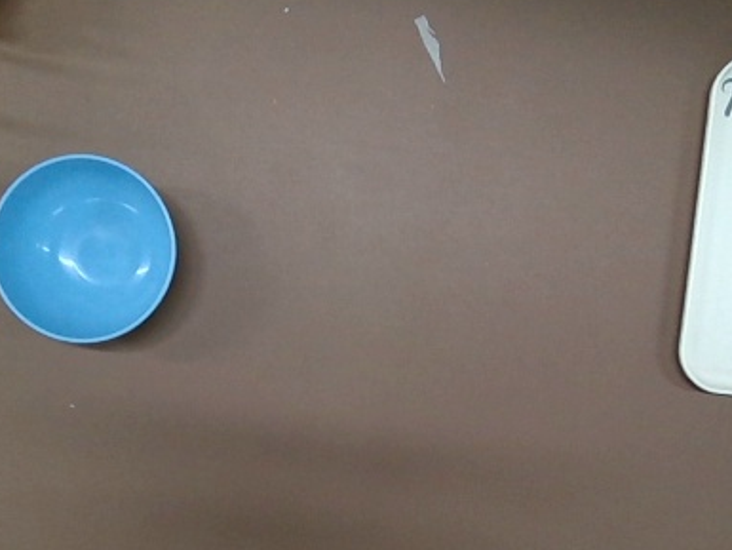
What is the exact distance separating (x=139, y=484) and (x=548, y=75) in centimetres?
45.3

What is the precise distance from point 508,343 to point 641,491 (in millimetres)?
159

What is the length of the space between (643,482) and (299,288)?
31.2cm

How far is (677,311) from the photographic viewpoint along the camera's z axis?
0.58 metres

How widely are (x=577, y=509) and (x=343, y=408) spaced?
0.662 feet

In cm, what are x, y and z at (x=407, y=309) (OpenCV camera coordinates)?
(3.2, 2.7, 57.7)

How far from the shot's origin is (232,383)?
57.2cm

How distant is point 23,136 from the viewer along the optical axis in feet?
1.89

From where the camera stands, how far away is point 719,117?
0.59m

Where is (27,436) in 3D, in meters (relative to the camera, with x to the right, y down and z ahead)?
(-0.266, 0.127, 0.568)

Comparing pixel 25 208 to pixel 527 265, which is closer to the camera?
pixel 25 208

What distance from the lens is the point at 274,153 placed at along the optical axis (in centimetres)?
57.9

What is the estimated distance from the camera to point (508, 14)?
58.6cm

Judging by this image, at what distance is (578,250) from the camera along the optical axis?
0.58 meters

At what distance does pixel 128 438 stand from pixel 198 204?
19.1 centimetres

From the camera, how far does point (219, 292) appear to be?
57.4 cm

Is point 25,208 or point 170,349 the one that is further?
point 170,349

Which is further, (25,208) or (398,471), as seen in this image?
(398,471)

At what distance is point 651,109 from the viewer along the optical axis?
0.59 m

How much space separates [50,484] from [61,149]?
26.3 cm

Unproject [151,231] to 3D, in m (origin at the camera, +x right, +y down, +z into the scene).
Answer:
(-0.160, -0.032, 0.551)
